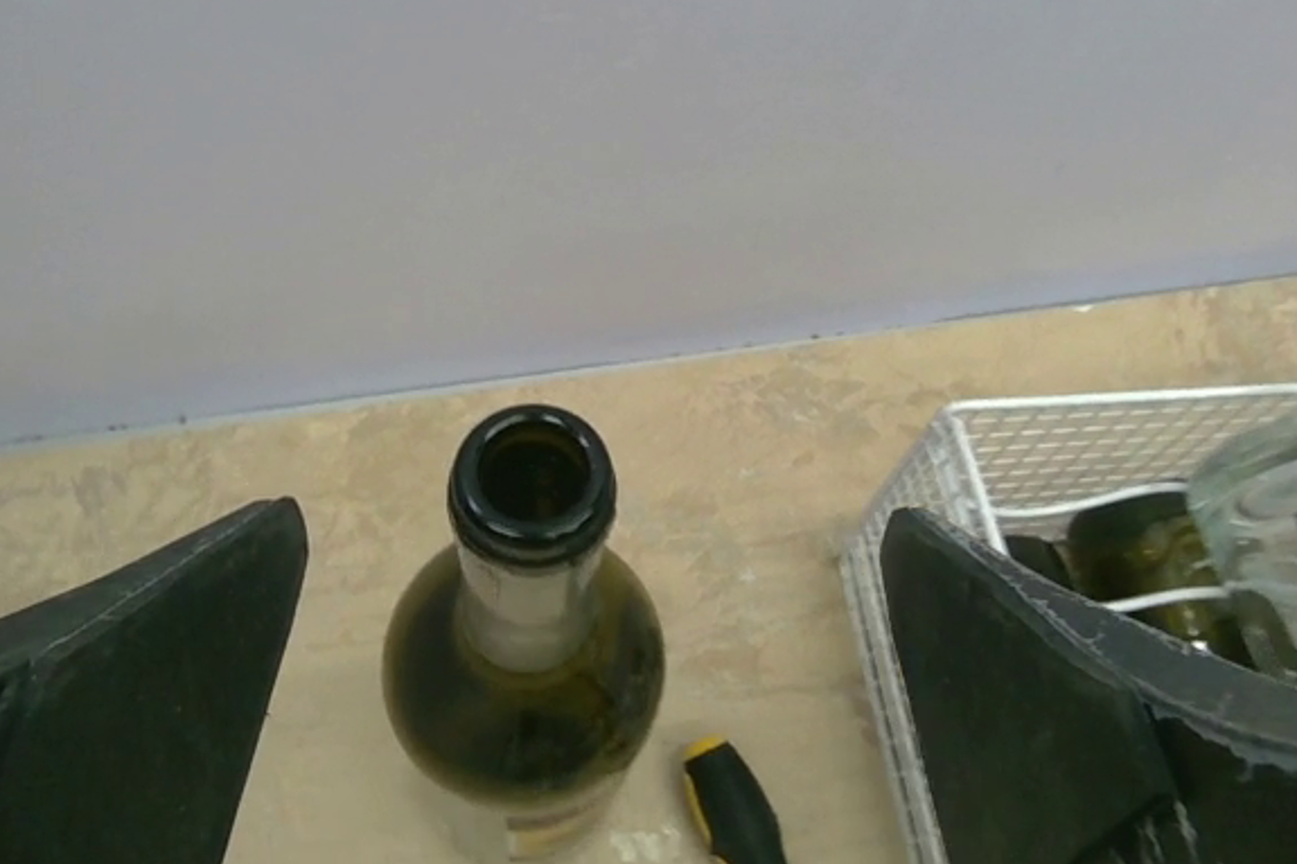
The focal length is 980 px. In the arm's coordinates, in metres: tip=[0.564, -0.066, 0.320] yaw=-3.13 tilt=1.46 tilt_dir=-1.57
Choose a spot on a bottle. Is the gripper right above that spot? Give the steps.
Bottle: at (524, 657)
Spot straight below the gripper: (583, 587)
Gap right in the image ≈ -0.010 m
Gap up in the image ≈ 0.003 m
Image right, in the arm's axes = (cos(yaw), sin(yaw)) = (cos(-3.13), sin(-3.13)) = (-1.000, -0.012)
Image up, in the arm's axes = (-sin(yaw), cos(yaw)) = (0.012, -1.000)
Move = gap right × image right + gap up × image up = -0.010 × (-1.000, -0.012) + 0.003 × (0.012, -1.000) = (0.010, -0.003) m
Target = tip + move = (0.564, -0.066) + (0.010, -0.003) = (0.574, -0.069) m
Distance to move = √(0.010² + (-0.003)²) = 0.010 m
Lined up (within 0.02 m)? 0.010 < 0.02, so yes
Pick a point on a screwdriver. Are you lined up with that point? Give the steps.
Screwdriver: at (729, 804)
Spot straight below the gripper: (583, 587)
Gap right in the image ≈ 0.070 m
Gap up in the image ≈ 0.016 m, after correcting for the viewing angle (in raw pixels, the point is below the landing spot)
Image right, in the arm's axes = (cos(yaw), sin(yaw)) = (cos(-3.13), sin(-3.13)) = (-1.000, -0.012)
Image up, in the arm's axes = (-sin(yaw), cos(yaw)) = (0.012, -1.000)
Move = gap right × image right + gap up × image up = 0.070 × (-1.000, -0.012) + 0.016 × (0.012, -1.000) = (-0.070, -0.017) m
Target = tip + move = (0.564, -0.066) + (-0.070, -0.017) = (0.494, -0.083) m
Distance to move = √((-0.070)² + (-0.017)²) = 0.072 m
Lined up (within 0.02 m)? 0.072 ≥ 0.02, so no
